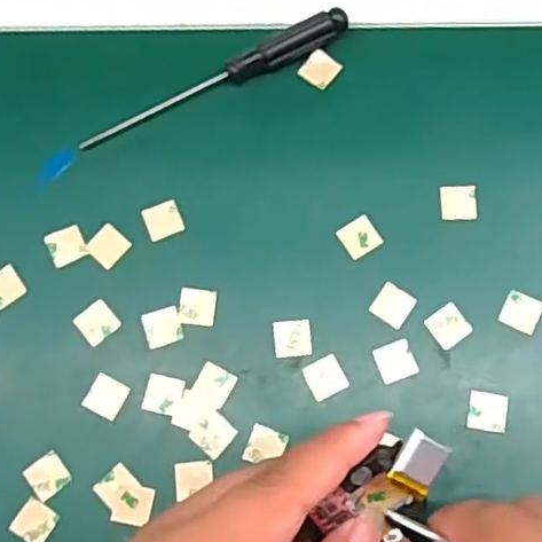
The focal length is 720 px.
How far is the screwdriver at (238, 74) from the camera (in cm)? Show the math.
Opposite edges: (79, 151), (348, 16)
True size across the view: about 13.8 cm
Size in pixels = sqrt((348 - 79)^2 + (151 - 16)^2) = 301 px
Distance = focal length * true size / size in pixels = 720 * 13.8 / 301 = 33.0 cm
